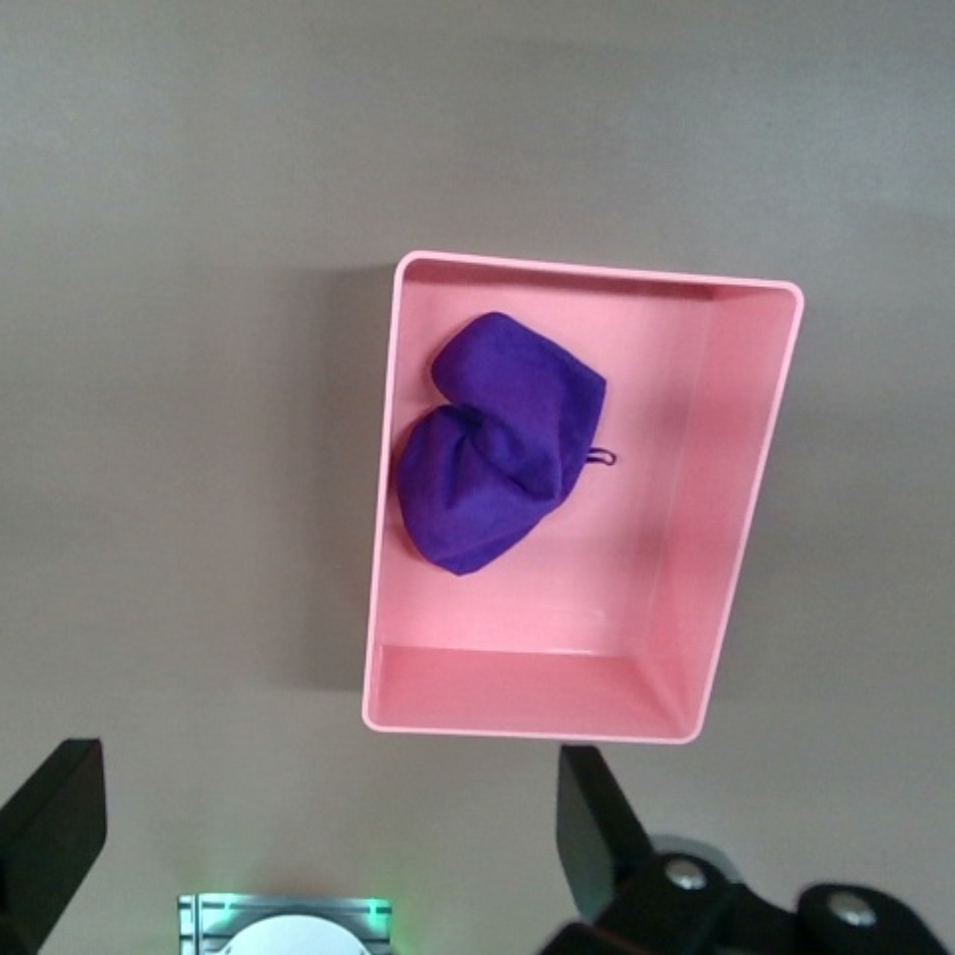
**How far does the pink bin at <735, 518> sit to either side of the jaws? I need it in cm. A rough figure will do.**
24 cm right

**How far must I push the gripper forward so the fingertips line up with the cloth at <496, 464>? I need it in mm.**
376 mm

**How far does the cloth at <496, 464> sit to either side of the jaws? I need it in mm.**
87 mm right

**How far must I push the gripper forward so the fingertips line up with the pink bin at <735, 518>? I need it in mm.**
339 mm

